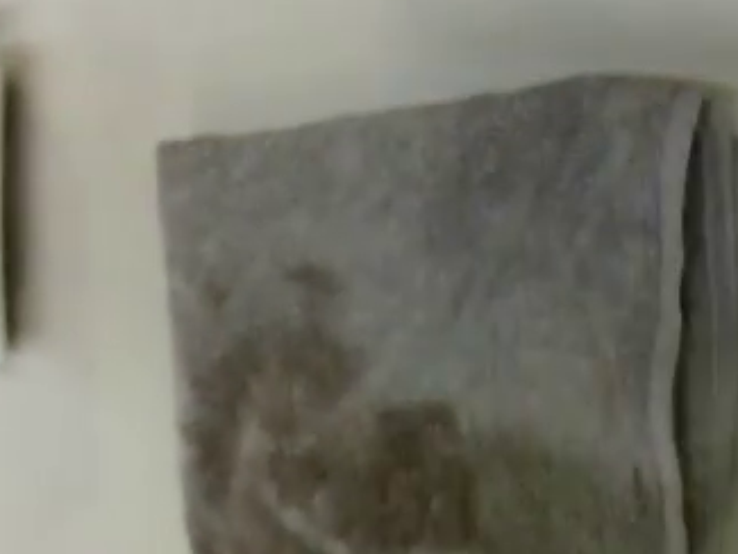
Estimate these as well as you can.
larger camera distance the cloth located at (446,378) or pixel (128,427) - pixel (128,427)
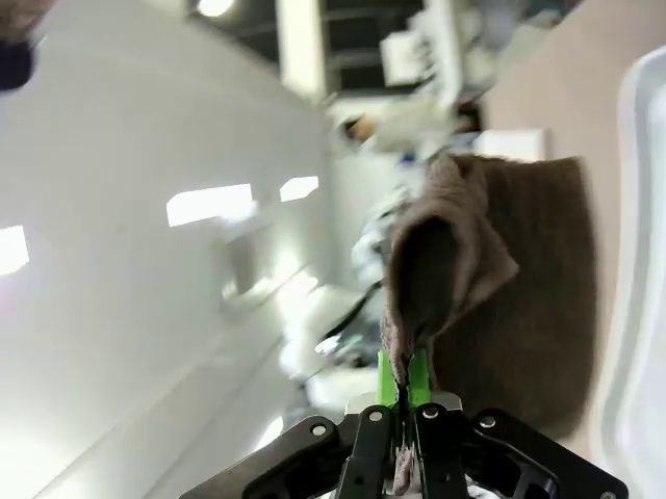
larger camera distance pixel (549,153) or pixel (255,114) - pixel (255,114)
